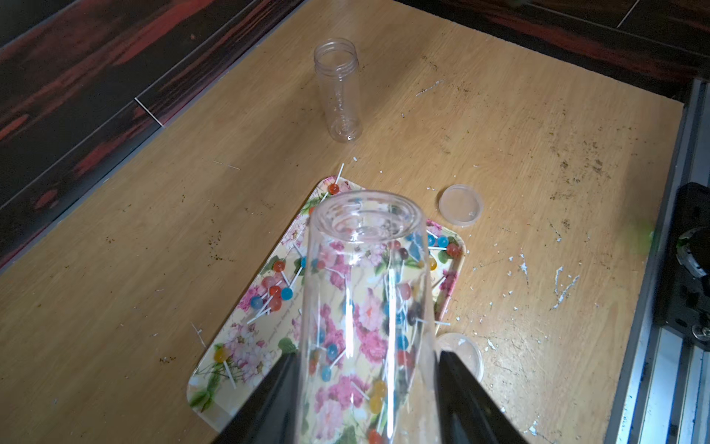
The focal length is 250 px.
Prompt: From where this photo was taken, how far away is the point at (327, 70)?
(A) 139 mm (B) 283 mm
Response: B

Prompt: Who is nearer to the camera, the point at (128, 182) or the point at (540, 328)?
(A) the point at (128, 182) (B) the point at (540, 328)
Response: B

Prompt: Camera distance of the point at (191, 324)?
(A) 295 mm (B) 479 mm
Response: A

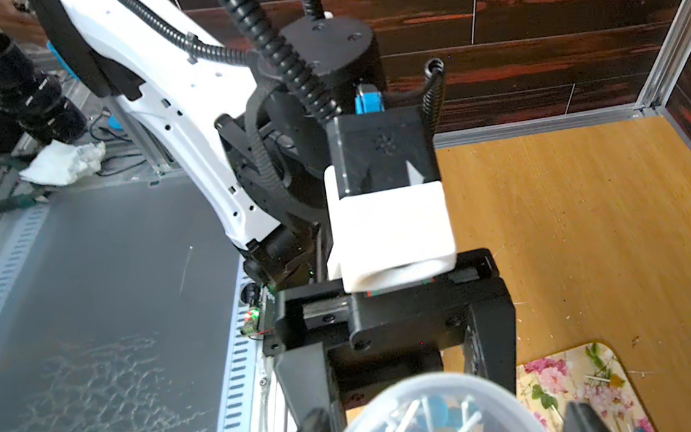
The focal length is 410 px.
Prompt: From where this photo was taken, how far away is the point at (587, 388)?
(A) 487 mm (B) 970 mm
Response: A

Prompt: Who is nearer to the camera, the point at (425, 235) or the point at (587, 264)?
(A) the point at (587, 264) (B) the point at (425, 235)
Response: B

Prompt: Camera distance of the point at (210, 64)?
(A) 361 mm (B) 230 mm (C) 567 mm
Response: A

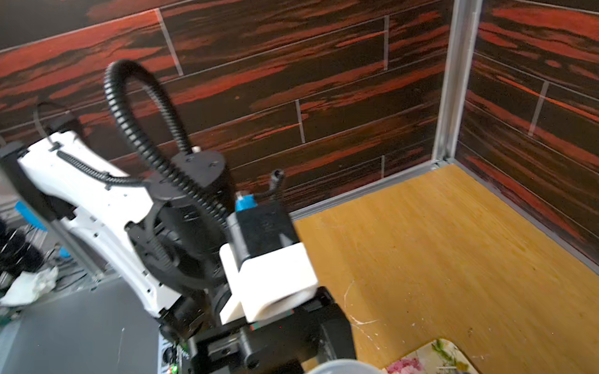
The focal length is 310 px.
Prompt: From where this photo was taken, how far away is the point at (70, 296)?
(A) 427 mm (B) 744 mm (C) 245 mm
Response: B

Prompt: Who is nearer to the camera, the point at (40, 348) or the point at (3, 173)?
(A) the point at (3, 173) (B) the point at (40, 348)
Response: A

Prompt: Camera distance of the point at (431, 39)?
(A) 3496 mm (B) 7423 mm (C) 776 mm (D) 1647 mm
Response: C

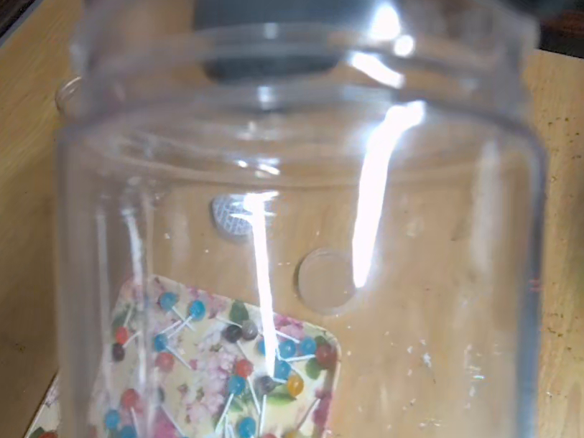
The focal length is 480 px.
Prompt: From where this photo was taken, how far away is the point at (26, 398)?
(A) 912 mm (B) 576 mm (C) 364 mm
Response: C

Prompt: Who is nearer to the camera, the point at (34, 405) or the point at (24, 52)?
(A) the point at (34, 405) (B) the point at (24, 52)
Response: A

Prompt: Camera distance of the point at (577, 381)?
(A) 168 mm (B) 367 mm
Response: B

